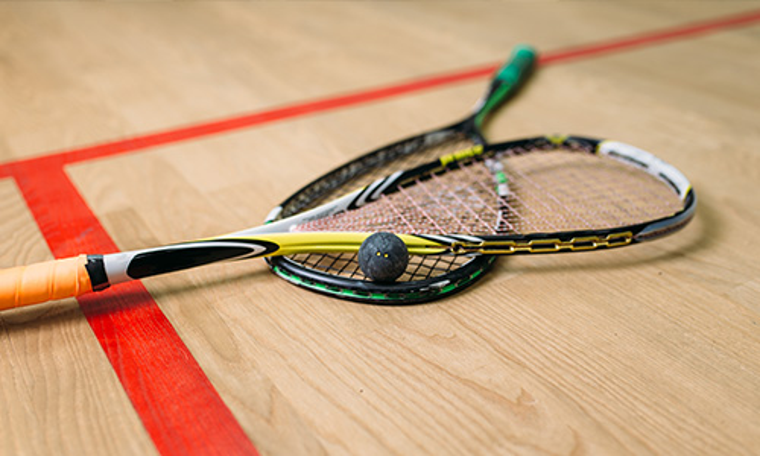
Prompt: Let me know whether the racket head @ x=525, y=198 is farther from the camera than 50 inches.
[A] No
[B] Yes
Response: A

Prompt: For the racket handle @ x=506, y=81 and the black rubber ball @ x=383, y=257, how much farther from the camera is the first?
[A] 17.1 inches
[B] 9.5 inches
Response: A

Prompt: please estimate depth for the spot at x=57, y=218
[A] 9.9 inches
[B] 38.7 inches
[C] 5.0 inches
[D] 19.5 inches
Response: B

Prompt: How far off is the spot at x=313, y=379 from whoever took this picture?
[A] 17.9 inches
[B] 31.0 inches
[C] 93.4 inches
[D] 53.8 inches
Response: B

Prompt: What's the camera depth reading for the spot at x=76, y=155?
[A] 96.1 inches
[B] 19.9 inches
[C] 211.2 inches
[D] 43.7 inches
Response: D

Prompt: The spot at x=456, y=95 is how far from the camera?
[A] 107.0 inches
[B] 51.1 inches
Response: B

